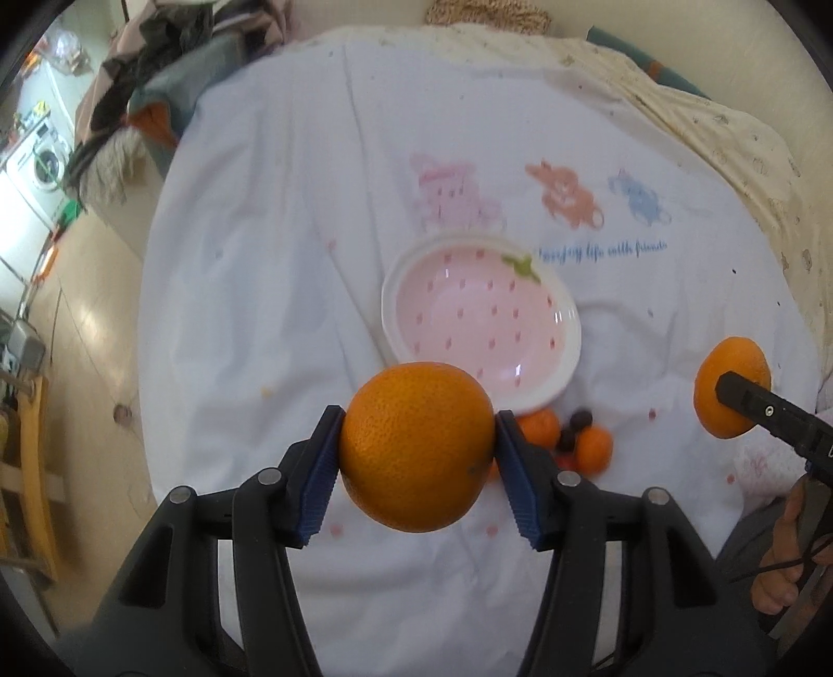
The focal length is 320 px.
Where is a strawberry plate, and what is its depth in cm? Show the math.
Location: (570, 334)
Endpoints: (391, 270), (578, 362)
Apparent size = sqrt((578 - 391)**2 + (362 - 270)**2) = 208 px
True size ~ 20.0 cm
Distance = focal length * true size / apparent size = 320 * 20.0 / 208 = 30.8 cm
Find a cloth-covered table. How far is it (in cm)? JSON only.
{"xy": [250, 312], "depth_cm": 27.4}
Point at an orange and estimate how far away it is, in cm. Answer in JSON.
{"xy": [417, 444], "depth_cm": 9.0}
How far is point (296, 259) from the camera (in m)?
0.31
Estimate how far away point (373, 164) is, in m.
0.38
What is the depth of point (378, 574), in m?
0.19
